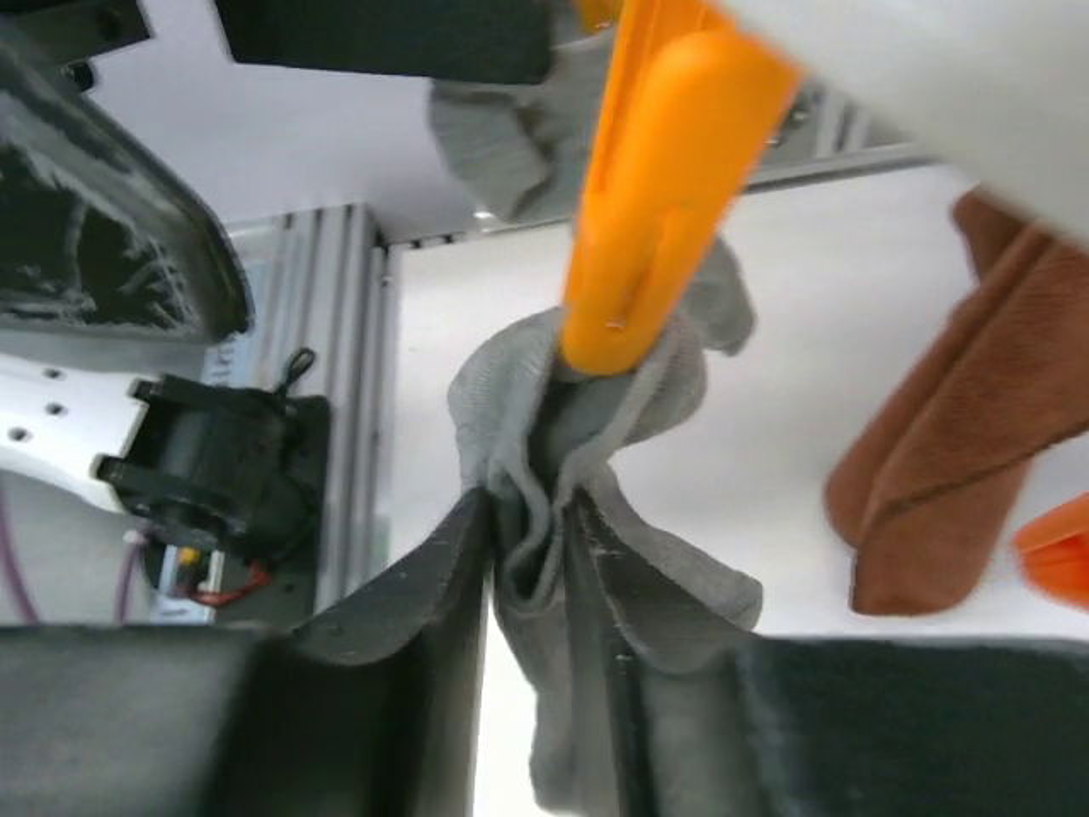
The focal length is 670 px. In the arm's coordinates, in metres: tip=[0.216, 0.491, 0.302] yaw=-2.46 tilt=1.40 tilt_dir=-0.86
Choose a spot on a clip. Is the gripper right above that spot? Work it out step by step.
Clip: at (655, 223)
Spot straight below the gripper: (527, 504)
Gap right in the image ≈ 0.028 m
Gap up in the image ≈ 0.009 m
Image right, in the arm's axes = (cos(yaw), sin(yaw)) = (cos(-2.46), sin(-2.46)) = (-0.777, -0.630)
Image up, in the arm's axes = (-sin(yaw), cos(yaw)) = (0.630, -0.777)
Move = gap right × image right + gap up × image up = 0.028 × (-0.777, -0.630) + 0.009 × (0.630, -0.777) = (-0.016, -0.025) m
Goal = tip + move = (0.216, 0.491) + (-0.016, -0.025) = (0.200, 0.466) m
Length of the move = √((-0.016)² + (-0.025)²) = 0.030 m
Lined up (within 0.02 m)? 0.030 ≥ 0.02, so no
